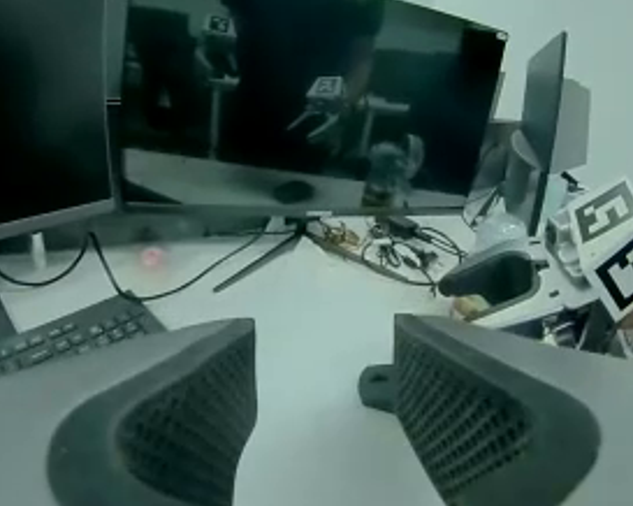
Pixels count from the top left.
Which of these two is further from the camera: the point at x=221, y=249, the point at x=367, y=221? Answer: The point at x=367, y=221
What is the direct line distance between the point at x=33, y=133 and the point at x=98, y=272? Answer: 24.6 cm
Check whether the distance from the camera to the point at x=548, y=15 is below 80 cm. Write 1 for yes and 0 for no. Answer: 0
